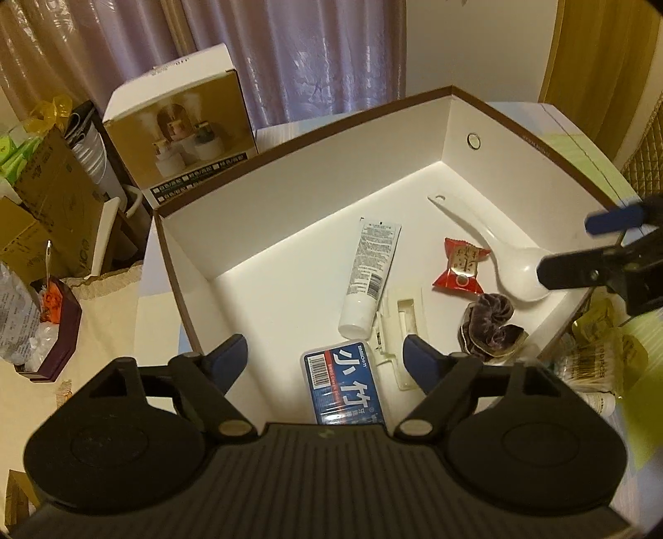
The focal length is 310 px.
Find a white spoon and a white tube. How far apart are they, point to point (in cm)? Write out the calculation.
White spoon: pixel (516, 263), depth ~ 27.0 cm
White tube: pixel (378, 238), depth ~ 31.4 cm
Gap in the image plane ~ 14.2 cm
Depth gap = 31.4 - 27.0 = 4.4 cm
Distance = sqrt(gap in the image plane**2 + depth gap**2) = sqrt(14.2**2 + 4.4**2) = 14.9 cm
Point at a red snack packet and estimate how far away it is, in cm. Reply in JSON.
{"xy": [463, 257], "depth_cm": 27.4}
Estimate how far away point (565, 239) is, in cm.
25.7
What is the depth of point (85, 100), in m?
0.90
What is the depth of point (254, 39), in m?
0.98
